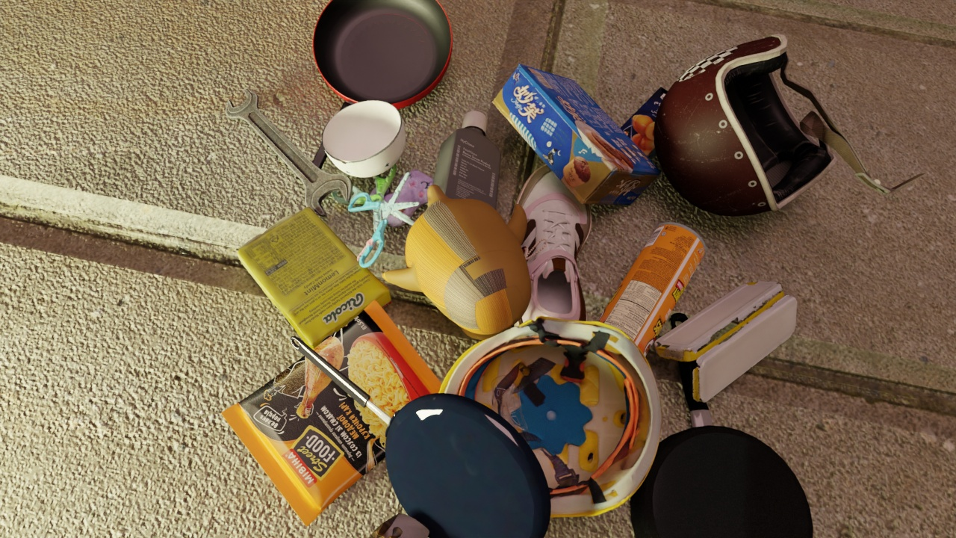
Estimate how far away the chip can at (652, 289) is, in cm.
88.0
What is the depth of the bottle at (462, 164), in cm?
96.3
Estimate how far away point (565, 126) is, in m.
0.916
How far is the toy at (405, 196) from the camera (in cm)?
95.9
